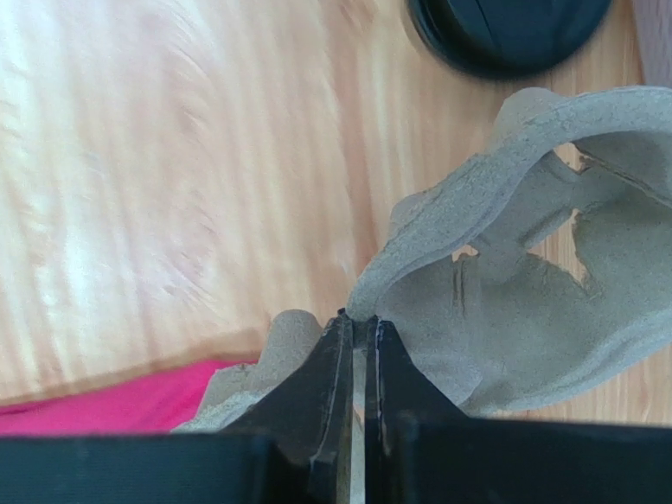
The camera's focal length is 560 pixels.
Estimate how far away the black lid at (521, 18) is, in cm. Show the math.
Physical span ≈ 7.6 cm
Edge pixels: (412, 18), (601, 18)
Apparent span = 601 − 412 = 189 px
Depth = focal length × physical span / apparent span = 560 × 7.6 / 189 = 22.5 cm
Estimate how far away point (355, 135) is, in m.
0.33
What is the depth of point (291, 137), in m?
0.32
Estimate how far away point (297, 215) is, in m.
0.33
